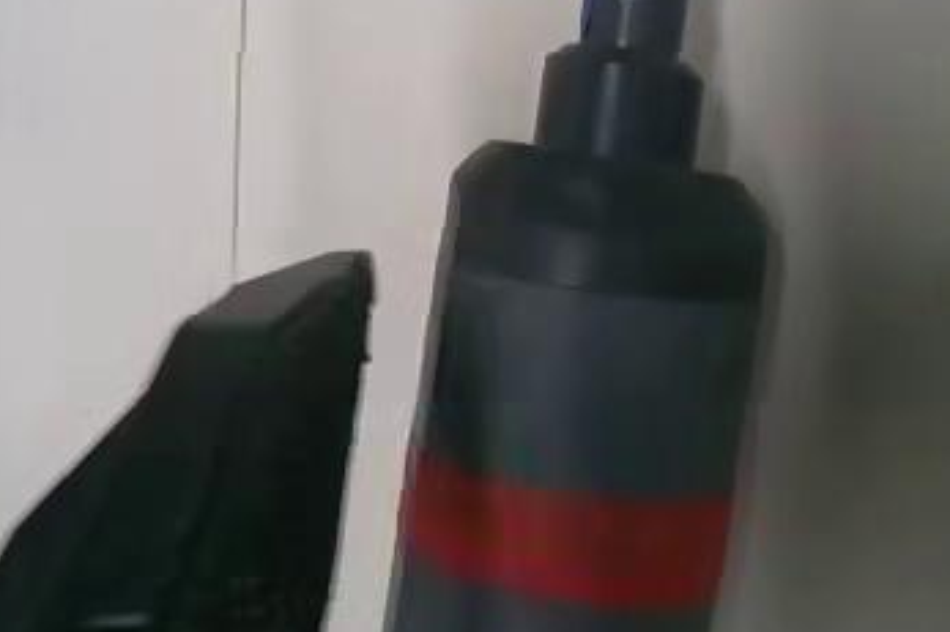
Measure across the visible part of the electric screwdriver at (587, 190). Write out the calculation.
Actual size ≈ 3.0 cm
Endpoints: (454, 170), (768, 219)
Apparent size = √((768 − 454)² + (219 − 170)²) = 318 px
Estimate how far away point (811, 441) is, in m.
0.105
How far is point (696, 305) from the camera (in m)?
0.092
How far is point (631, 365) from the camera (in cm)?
9.1
